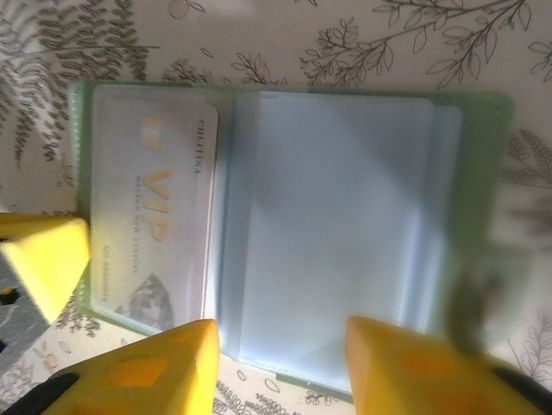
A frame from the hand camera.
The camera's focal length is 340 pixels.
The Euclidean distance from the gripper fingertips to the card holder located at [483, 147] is 3.0 in.
